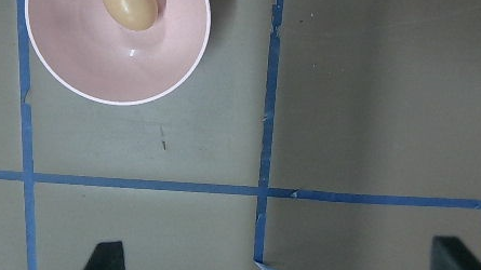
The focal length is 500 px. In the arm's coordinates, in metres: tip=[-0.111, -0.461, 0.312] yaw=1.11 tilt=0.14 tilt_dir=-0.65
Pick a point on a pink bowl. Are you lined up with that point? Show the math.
Pink bowl: at (110, 64)
Spot straight below the gripper: (257, 52)
Gap right in the image ≈ -0.132 m
Gap up in the image ≈ -0.004 m
Image right, in the arm's axes = (cos(yaw), sin(yaw)) = (cos(1.11), sin(1.11)) = (0.445, 0.896)
Image up, in the arm's axes = (-sin(yaw), cos(yaw)) = (-0.896, 0.445)
Move = gap right × image right + gap up × image up = -0.132 × (0.445, 0.896) + (-0.004) × (-0.896, 0.445) = (-0.055, -0.120) m
New position = tip + move = (-0.111, -0.461) + (-0.055, -0.120) = (-0.166, -0.581) m
Distance to move = √((-0.055)² + (-0.120)²) = 0.132 m
Lined up (within 0.02 m)? 0.132 ≥ 0.02, so no
